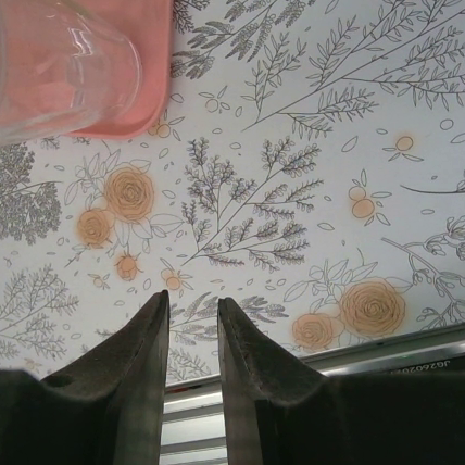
- claw tip to the salmon-pink rectangular tray at (141, 13) distance: 204mm
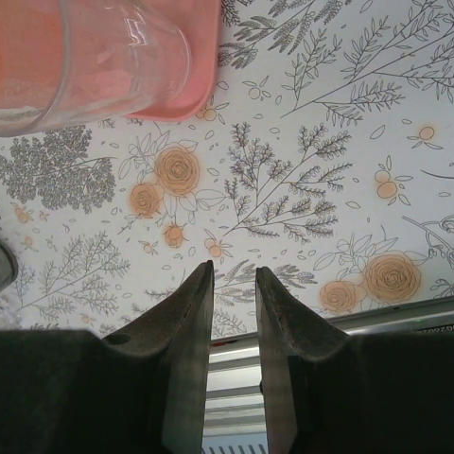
- claw tip to the salmon-pink rectangular tray at (195, 18) distance: 193mm
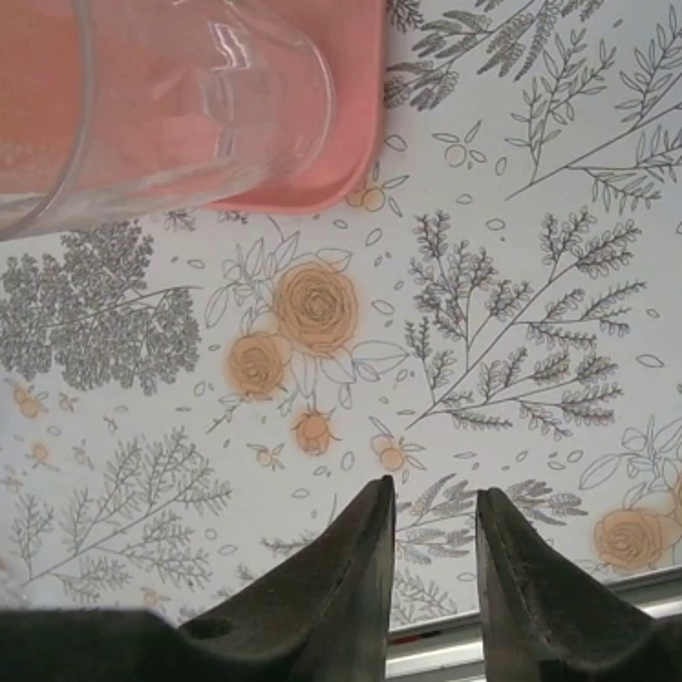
- claw tip to the salmon-pink rectangular tray at (339, 8) distance: 201mm
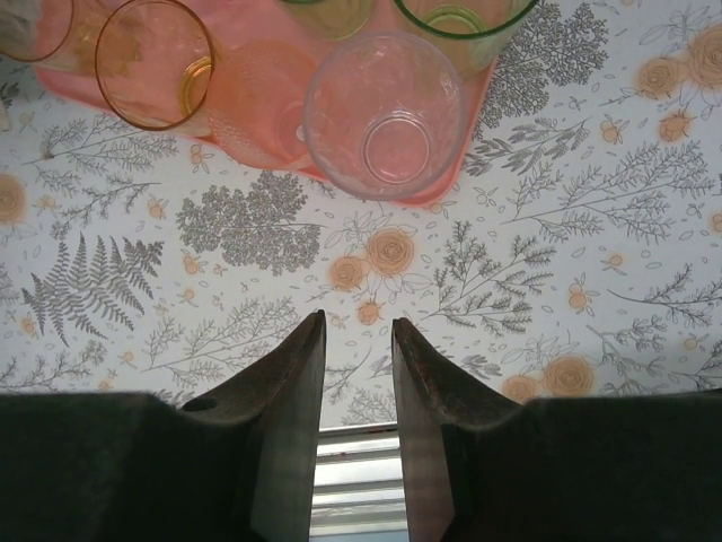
- claw tip to the salmon-pink rectangular tray at (234, 22) distance: 325mm
